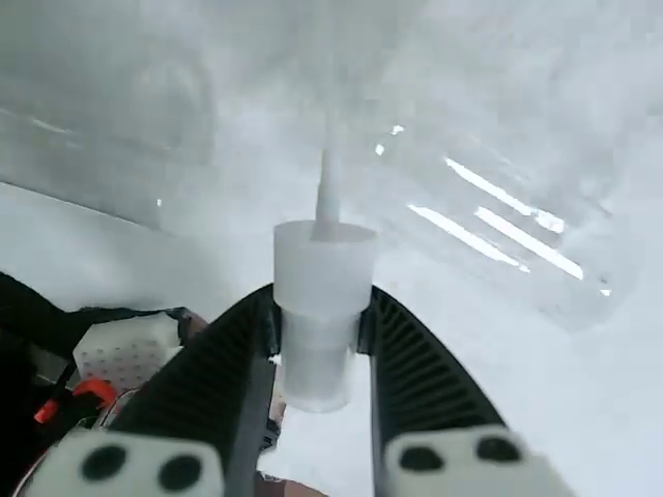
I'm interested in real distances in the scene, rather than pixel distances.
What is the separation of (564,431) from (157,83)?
243 millimetres

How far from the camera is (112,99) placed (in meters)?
0.176

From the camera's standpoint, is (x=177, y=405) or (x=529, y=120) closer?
(x=177, y=405)

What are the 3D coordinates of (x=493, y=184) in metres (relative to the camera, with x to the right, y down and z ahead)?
(0.055, -0.023, 0.167)

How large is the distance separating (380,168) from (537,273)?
0.248 ft

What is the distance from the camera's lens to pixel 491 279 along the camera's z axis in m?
0.190

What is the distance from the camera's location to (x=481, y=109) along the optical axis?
0.154 meters

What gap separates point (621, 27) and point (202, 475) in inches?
6.24

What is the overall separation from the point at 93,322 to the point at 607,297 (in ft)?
0.793

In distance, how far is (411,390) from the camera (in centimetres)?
9.5

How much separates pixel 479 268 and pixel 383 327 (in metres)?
0.085

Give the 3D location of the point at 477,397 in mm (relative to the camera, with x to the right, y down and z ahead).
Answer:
(27, 29, 92)

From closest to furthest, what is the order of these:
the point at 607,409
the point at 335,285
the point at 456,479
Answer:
the point at 456,479
the point at 335,285
the point at 607,409

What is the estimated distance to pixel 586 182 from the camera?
162 mm

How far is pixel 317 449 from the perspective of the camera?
0.963ft

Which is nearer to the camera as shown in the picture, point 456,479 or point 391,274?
point 456,479

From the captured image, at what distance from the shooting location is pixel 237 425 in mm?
85

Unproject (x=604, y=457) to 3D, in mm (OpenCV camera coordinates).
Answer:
(138, 109, 244)

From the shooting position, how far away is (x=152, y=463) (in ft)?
0.233

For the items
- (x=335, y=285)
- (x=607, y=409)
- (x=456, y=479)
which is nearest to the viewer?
(x=456, y=479)

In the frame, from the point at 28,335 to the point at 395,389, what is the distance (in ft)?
0.787

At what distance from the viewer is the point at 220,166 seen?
18.1 centimetres

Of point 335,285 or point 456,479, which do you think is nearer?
point 456,479
